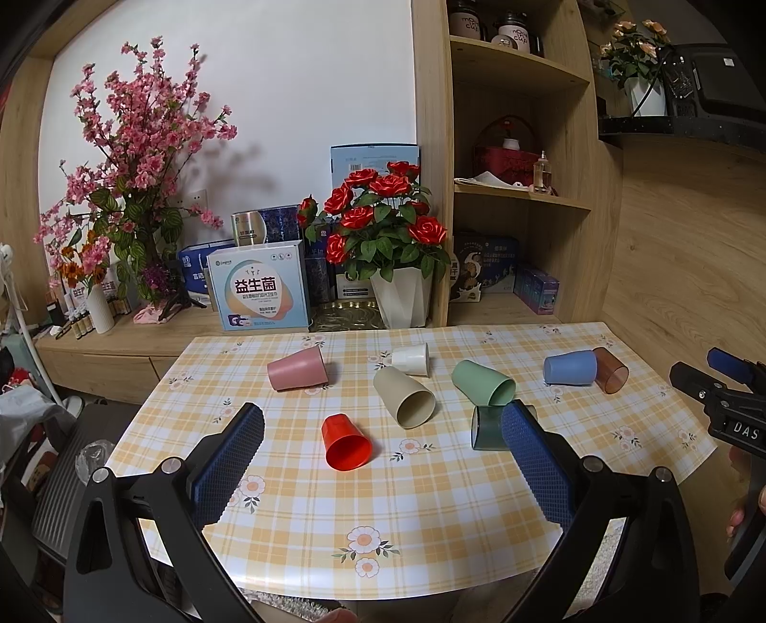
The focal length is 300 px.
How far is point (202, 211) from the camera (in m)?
0.824
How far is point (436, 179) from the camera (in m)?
0.652
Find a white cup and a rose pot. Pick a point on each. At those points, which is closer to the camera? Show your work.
White cup: at (411, 360), depth ≈ 54.1 cm
Rose pot: at (402, 299), depth ≈ 71.7 cm
Depths: 54.1 < 71.7
Closer: white cup
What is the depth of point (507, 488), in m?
0.329
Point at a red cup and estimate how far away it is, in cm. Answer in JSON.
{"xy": [347, 448], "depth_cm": 40.1}
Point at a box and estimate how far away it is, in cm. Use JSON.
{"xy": [259, 282], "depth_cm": 74.9}
